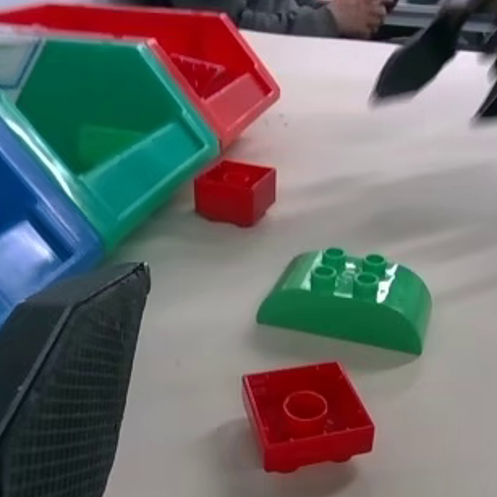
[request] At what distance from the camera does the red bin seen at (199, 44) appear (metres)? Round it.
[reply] roughly 0.45m
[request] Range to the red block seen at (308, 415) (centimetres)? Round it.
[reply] roughly 20cm
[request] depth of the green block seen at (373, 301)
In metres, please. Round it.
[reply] roughly 0.23m
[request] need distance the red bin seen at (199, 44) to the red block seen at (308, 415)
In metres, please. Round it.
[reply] roughly 0.33m
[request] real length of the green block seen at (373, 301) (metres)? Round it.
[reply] roughly 0.06m
